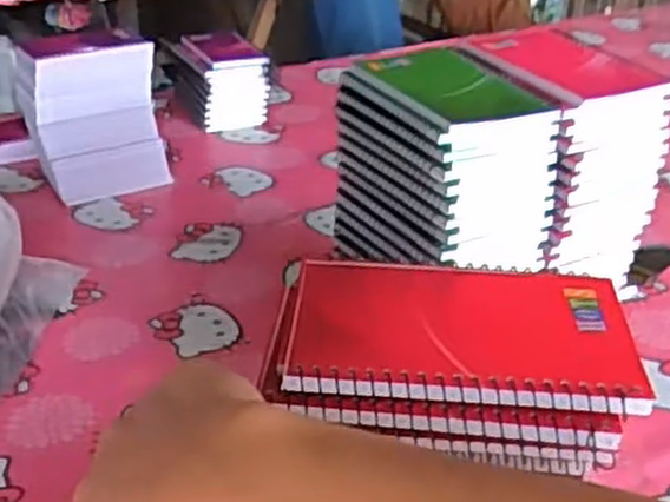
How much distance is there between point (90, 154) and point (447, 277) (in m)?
0.758

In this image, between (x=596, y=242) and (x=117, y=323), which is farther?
(x=117, y=323)

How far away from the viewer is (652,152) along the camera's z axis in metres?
0.620

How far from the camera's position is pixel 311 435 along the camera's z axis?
25.9 cm

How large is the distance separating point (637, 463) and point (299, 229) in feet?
1.485

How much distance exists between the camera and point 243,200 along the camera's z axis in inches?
42.63

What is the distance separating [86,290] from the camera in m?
0.891

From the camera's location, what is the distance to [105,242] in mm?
984

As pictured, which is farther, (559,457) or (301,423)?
(559,457)

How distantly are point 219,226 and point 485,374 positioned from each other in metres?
0.720

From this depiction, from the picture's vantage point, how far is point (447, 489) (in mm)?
241

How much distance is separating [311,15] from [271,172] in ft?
4.613

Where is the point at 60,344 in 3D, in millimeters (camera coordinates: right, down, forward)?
(-247, 84, 809)

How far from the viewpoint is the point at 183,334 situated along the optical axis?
82.4cm

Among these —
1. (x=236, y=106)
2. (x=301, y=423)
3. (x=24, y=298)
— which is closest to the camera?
(x=301, y=423)

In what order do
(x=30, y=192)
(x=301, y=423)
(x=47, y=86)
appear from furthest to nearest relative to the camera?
1. (x=30, y=192)
2. (x=47, y=86)
3. (x=301, y=423)

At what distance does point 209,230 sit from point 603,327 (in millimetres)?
697

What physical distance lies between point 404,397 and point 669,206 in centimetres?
87.5

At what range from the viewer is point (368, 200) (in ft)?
2.105

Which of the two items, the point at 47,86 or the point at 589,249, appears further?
the point at 47,86

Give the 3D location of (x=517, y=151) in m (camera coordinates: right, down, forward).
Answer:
(0.113, -0.062, 0.560)

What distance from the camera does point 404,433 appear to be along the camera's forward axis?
32.5 centimetres

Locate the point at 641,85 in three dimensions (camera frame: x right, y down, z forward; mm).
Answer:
(206, -112, 611)
